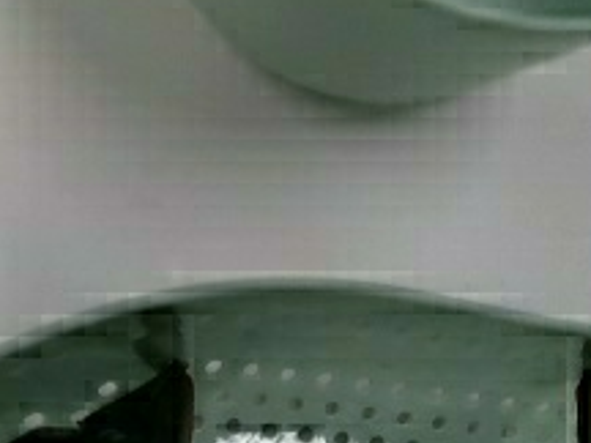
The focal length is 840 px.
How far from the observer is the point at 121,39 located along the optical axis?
0.650 feet

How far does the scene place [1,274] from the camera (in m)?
0.191

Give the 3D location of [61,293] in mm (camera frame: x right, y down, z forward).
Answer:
(-55, 17, 194)

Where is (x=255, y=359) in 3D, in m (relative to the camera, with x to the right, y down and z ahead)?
(-0.009, 0.032, 0.195)

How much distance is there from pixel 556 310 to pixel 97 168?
12.2cm

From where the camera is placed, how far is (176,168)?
0.201 meters

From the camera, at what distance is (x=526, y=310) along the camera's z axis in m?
0.222

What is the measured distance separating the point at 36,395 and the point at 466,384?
99mm

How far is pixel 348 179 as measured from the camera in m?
0.213

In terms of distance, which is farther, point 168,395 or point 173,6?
point 173,6

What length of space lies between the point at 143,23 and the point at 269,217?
0.182 ft

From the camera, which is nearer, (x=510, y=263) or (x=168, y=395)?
(x=168, y=395)

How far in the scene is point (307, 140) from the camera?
0.210 metres

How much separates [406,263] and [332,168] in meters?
0.030

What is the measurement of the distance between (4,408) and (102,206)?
0.169 feet

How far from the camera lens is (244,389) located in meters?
0.193

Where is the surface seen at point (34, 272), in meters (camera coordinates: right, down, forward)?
(-0.061, 0.012, 0.193)

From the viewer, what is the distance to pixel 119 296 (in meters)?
0.198

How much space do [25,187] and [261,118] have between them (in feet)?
0.193

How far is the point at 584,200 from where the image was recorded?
228 mm
